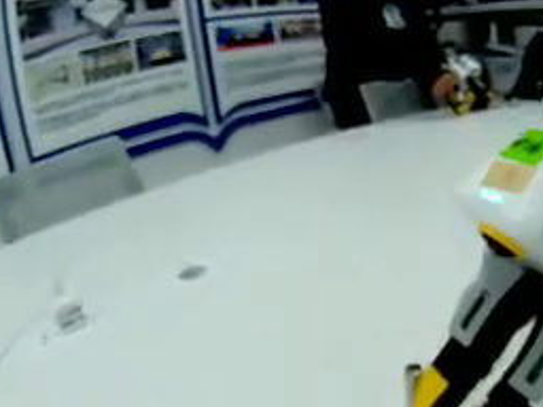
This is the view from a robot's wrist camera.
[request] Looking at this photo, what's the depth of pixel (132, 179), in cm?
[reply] About 123.7 cm.
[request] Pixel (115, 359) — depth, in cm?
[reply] About 41.8 cm.
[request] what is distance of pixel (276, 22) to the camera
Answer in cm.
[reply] About 251.6 cm.
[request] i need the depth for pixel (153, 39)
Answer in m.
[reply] About 2.164 m.
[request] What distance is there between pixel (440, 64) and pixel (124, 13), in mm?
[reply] About 1520 mm.
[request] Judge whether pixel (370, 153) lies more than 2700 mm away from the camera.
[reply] No.
